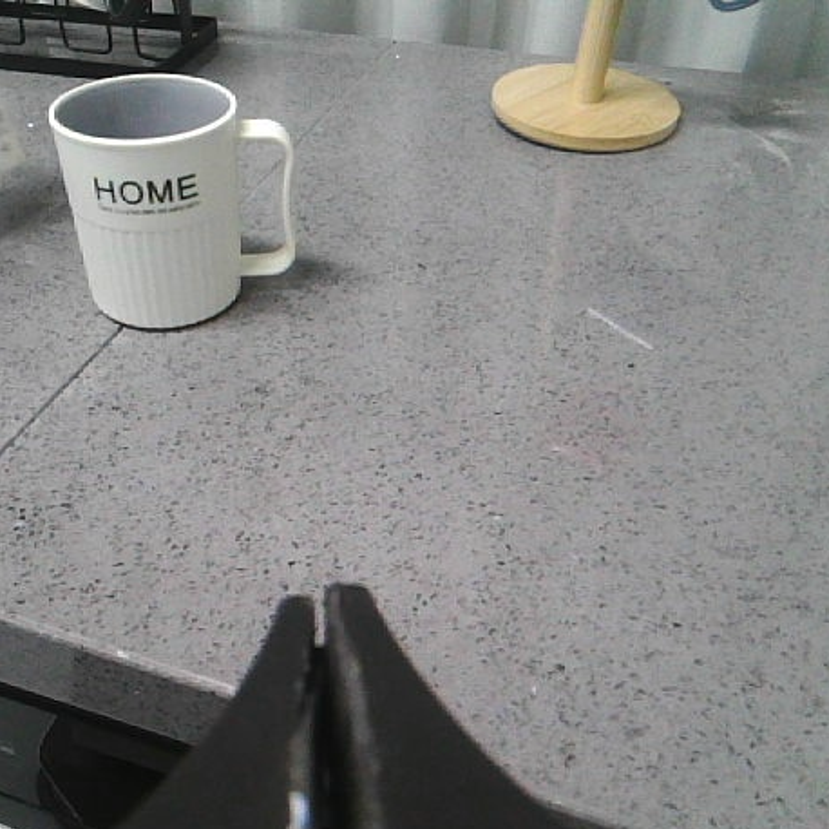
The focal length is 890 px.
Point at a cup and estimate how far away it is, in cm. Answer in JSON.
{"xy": [147, 143], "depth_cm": 36.7}
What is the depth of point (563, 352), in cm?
41.4
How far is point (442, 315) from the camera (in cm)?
43.9
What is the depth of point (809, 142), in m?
0.588
